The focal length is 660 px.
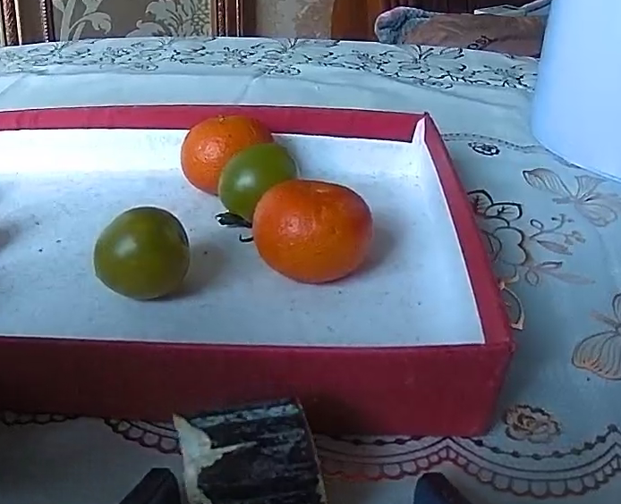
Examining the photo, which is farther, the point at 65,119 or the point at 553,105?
the point at 553,105

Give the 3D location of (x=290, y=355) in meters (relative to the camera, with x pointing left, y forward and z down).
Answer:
(0.005, 0.167, 0.026)

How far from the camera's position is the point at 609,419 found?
190mm

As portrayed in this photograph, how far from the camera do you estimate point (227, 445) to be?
13.0 cm

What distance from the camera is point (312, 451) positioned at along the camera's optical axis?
132 mm

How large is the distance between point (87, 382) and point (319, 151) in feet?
0.630

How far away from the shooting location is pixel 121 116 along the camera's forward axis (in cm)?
33.4

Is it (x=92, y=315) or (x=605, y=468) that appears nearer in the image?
(x=605, y=468)

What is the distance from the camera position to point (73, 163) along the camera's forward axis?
34.1cm

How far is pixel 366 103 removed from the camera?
453mm

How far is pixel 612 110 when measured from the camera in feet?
1.184

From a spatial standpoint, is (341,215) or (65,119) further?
(65,119)

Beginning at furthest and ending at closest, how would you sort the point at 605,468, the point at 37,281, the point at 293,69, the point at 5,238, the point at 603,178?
the point at 293,69 > the point at 603,178 > the point at 5,238 > the point at 37,281 > the point at 605,468

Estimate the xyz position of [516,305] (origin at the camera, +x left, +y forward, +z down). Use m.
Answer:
(-0.079, 0.246, 0.019)

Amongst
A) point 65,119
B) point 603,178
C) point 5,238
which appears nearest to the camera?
point 5,238

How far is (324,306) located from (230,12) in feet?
3.230

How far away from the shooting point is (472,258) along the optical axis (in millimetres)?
219

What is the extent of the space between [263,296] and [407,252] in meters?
0.067

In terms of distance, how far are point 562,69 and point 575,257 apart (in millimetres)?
163

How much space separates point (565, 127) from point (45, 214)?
303 mm

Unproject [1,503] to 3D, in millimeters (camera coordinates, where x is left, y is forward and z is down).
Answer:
(84, 157, 66)

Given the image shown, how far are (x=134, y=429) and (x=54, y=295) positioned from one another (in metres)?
0.083

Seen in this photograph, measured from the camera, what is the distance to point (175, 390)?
0.577ft
